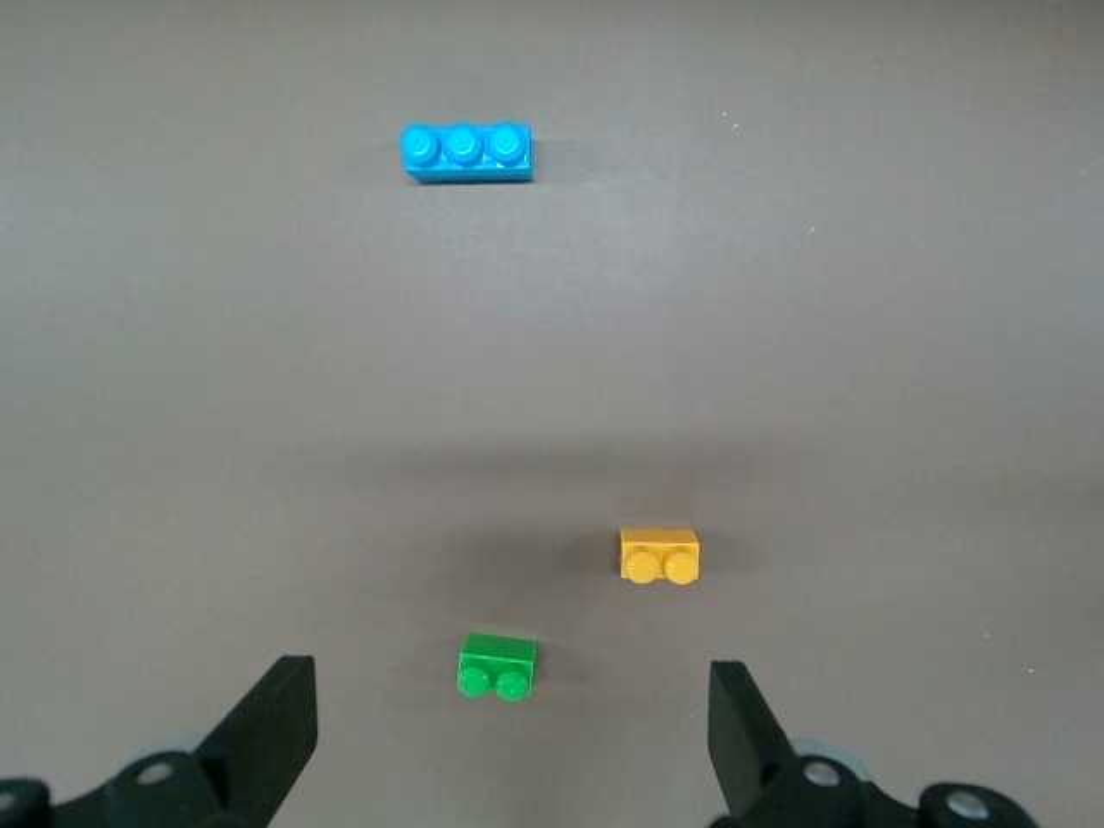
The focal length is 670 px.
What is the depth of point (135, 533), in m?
0.590
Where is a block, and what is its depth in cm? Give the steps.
Pixel: (439, 154)
Edges: (402, 154), (530, 151)
Span in pixels = sqrt((530 - 402)^2 + (154 - 151)^2) = 128 px
True span ≈ 9.3 cm
Distance from the camera = focal length * true span / span in pixels = 670 * 9.3 / 128 = 48.7 cm
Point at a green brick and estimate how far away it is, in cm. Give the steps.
Pixel: (495, 663)
Edges: (460, 663), (533, 672)
Span in pixels = sqrt((533 - 460)^2 + (672 - 663)^2) = 74 px
True span ≈ 6.2 cm
Distance from the camera = focal length * true span / span in pixels = 670 * 6.2 / 74 = 56.1 cm
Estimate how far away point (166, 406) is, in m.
0.570
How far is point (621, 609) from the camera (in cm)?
58.9
